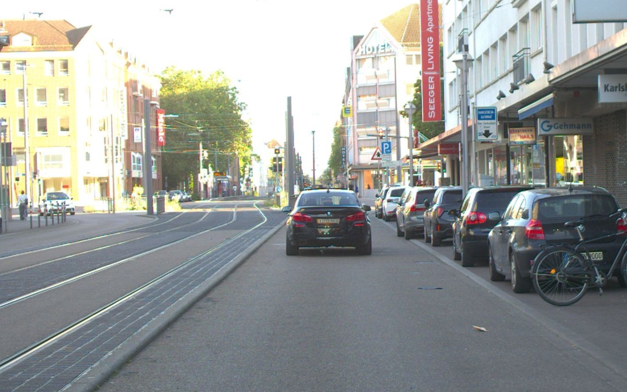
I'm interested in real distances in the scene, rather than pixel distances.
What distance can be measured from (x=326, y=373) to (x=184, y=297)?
7.73 meters

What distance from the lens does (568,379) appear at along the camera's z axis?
1220 cm

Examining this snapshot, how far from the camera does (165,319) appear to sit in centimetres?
1713

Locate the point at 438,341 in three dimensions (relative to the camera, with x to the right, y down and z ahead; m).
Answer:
(1.26, 1.45, 15.24)

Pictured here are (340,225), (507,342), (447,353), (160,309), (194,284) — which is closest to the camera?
(447,353)

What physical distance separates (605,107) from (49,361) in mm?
22144

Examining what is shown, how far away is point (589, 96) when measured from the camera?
32.6m

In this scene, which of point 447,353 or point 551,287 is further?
point 551,287

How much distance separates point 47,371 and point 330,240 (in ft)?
65.9

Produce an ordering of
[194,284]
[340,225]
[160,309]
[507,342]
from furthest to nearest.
[340,225]
[194,284]
[160,309]
[507,342]

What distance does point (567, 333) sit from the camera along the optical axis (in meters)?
15.8

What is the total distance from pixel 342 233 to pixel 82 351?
18.6 metres

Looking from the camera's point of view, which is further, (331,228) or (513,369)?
(331,228)

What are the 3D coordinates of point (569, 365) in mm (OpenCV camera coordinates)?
(2231, 1462, 13237)

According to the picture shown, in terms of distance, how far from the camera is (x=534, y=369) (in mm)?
12851

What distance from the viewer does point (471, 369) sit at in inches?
510

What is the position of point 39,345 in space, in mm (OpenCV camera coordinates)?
(-2617, 1420, 14640)

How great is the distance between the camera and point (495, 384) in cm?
1193

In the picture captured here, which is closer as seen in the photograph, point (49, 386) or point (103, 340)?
point (49, 386)

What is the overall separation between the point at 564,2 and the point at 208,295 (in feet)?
83.1

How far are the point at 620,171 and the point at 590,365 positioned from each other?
21954 millimetres

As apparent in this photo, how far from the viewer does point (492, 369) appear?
12952 mm

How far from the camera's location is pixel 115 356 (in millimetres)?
13347
